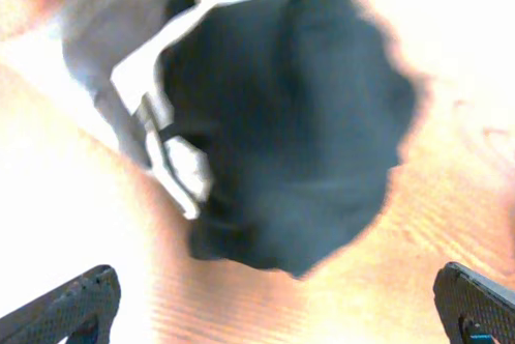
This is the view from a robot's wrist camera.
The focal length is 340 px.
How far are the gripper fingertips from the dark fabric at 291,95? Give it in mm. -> 114
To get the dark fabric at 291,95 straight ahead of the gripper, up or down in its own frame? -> up
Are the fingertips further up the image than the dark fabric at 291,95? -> no
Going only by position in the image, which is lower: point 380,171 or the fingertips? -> the fingertips
